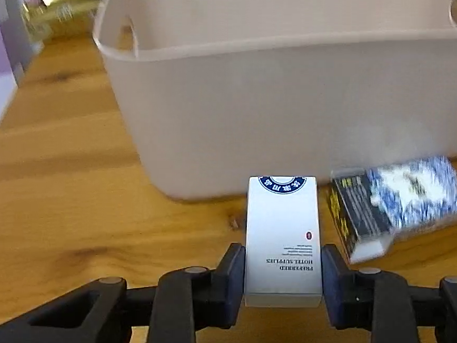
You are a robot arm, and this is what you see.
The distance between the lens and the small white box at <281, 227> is 6.2 inches.
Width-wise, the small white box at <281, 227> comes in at 1.1 inches.
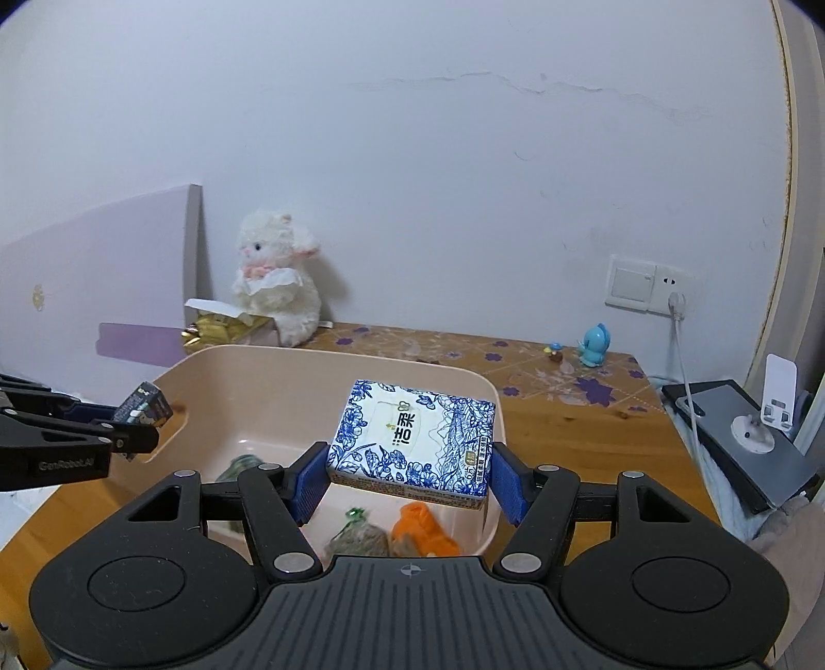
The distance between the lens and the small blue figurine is 22.7 inches.
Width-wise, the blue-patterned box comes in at 2.2 inches.
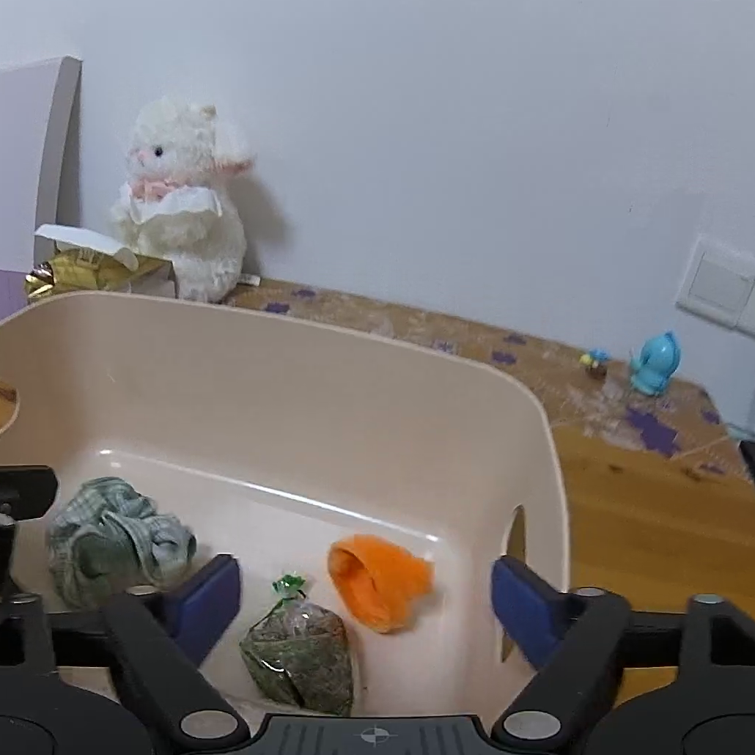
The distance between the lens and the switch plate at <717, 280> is 20.9 inches.
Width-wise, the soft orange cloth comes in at 1.8 inches.
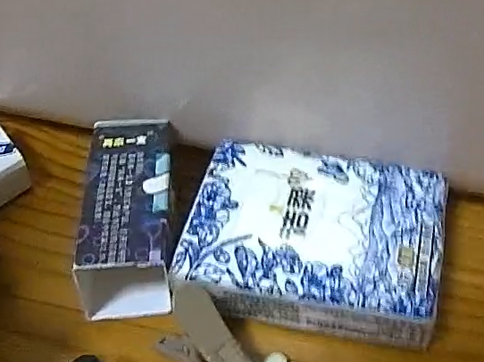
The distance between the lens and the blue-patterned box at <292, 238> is 6.3 inches.
